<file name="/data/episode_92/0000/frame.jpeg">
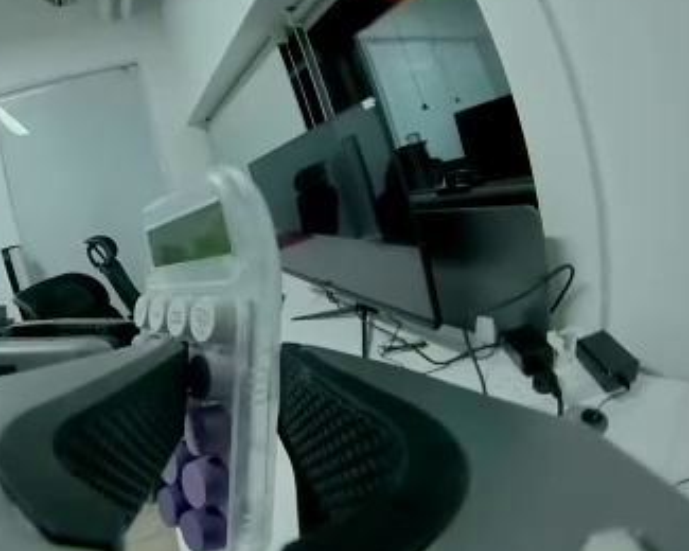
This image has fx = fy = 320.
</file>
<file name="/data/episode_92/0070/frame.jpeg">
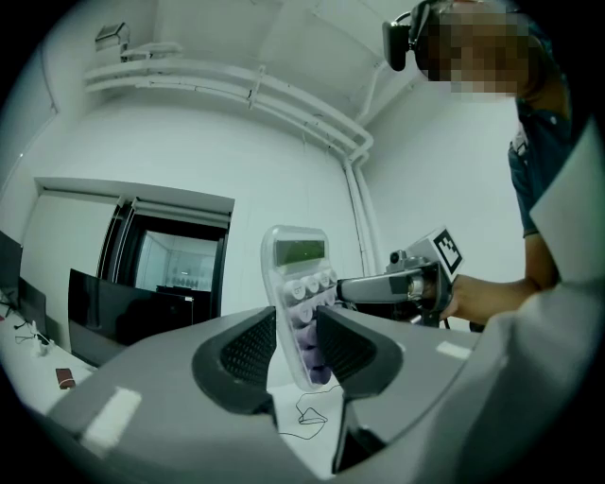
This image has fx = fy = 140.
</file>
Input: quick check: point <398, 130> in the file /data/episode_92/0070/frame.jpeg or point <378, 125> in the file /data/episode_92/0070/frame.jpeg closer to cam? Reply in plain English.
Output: Of point <398, 130> in the file /data/episode_92/0070/frame.jpeg and point <378, 125> in the file /data/episode_92/0070/frame.jpeg, the one in front from the camera's view is point <398, 130> in the file /data/episode_92/0070/frame.jpeg.
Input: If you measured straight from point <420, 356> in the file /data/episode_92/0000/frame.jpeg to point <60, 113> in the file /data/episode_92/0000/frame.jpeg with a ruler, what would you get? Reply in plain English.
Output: A string stretched from point <420, 356> in the file /data/episode_92/0000/frame.jpeg to point <60, 113> in the file /data/episode_92/0000/frame.jpeg would measure 2600 millimetres.
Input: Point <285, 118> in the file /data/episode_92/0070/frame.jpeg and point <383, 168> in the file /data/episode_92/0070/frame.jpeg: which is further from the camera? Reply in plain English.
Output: Depth comparison of point <285, 118> in the file /data/episode_92/0070/frame.jpeg and point <383, 168> in the file /data/episode_92/0070/frame.jpeg: the farther is point <383, 168> in the file /data/episode_92/0070/frame.jpeg.
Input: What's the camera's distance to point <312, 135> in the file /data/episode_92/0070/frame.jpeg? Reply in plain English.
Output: The distance between the lens and point <312, 135> in the file /data/episode_92/0070/frame.jpeg is 1453 millimetres.
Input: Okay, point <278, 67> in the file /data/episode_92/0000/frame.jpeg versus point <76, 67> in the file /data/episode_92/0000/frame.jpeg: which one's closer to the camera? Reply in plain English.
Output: Checking point <278, 67> in the file /data/episode_92/0000/frame.jpeg against point <76, 67> in the file /data/episode_92/0000/frame.jpeg, the one with less depth is point <278, 67> in the file /data/episode_92/0000/frame.jpeg.
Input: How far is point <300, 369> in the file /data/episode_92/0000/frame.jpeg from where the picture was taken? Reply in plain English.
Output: The z-distance from the camera to point <300, 369> in the file /data/episode_92/0000/frame.jpeg is 103 millimetres.
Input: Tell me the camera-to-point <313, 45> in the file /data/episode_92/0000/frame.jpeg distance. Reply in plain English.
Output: The camera sees point <313, 45> in the file /data/episode_92/0000/frame.jpeg at a depth of 1001 millimetres.
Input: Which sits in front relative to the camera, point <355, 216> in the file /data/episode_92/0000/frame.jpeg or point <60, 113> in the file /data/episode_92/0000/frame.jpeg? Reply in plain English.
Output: Weighing point <355, 216> in the file /data/episode_92/0000/frame.jpeg against point <60, 113> in the file /data/episode_92/0000/frame.jpeg for camera distance, the nearer is point <355, 216> in the file /data/episode_92/0000/frame.jpeg.
